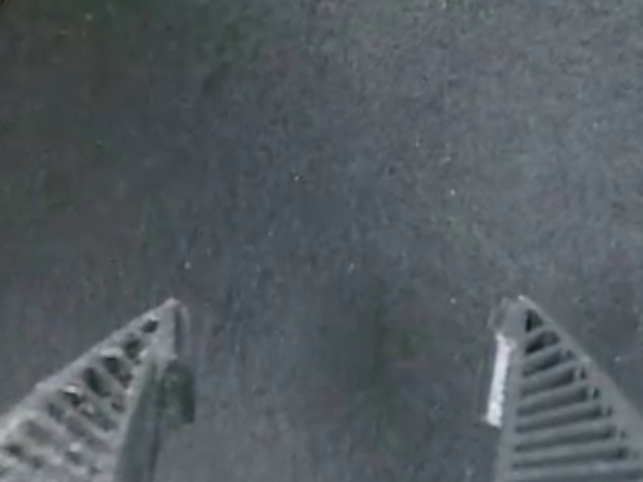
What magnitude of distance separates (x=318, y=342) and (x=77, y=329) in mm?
49

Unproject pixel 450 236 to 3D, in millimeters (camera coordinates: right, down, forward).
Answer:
(27, -1, 173)

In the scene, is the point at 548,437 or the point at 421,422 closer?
the point at 548,437

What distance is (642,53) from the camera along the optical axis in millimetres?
185

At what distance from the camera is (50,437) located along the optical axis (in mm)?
99

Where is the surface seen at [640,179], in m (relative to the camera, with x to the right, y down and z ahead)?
(0.067, -0.013, 0.177)

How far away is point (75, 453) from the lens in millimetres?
97

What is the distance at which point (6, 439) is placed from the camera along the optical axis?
0.097 m

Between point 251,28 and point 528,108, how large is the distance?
0.064 m

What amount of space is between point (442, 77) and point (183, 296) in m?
0.074

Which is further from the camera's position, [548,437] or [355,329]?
[355,329]

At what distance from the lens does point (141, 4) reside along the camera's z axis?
0.187m

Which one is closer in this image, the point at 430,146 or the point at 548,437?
the point at 548,437

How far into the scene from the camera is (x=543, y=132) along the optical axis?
18.0 centimetres

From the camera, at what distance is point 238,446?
161mm

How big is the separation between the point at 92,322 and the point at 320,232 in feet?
0.167

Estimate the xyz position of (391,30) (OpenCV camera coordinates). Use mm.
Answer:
(16, -48, 186)

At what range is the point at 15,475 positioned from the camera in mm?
92

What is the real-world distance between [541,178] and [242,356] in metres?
0.073

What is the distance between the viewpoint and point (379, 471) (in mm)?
161

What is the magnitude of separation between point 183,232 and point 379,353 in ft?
0.157
